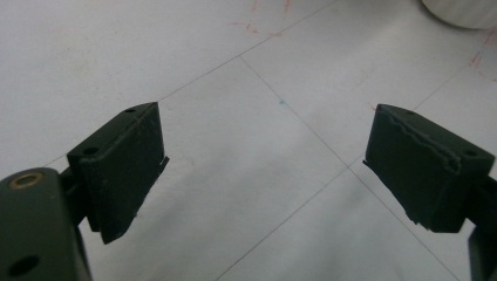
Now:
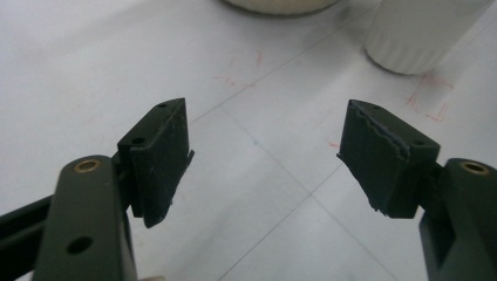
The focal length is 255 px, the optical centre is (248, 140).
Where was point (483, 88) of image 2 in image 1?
out of view
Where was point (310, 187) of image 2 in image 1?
[347, 159]
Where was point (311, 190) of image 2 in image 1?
[349, 162]
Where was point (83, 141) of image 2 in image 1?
[74, 90]
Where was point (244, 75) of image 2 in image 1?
[269, 22]
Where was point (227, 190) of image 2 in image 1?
[247, 156]
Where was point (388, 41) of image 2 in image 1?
out of view
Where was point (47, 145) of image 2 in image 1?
[30, 93]
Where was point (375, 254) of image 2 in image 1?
[428, 244]
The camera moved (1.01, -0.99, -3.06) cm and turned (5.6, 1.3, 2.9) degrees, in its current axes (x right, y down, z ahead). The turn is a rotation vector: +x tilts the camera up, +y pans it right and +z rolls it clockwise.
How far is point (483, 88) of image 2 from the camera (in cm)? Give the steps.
Match in image 1: out of view, so can't triangulate
Estimated depth ≈ 20.5 cm
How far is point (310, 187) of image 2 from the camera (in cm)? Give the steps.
Match in image 1: (347, 159)
Lens distortion: small
Corrected for the turn = (347, 159) rotated by (-5.6, -1.3, -2.9) degrees = (343, 179)
Parallax in x = 343 − 310 = 33 px
Pixels from centre = 343 − 248 = 95 px
Depth = (focal length × move right − pixels from centre × move ahead) ÷ parallax = (255 × 1.01 − 95 × (-3.06)) ÷ 33 = (257.55 − (-290.7)) ÷ 33 = 548.25 ÷ 33 = 16.6 cm
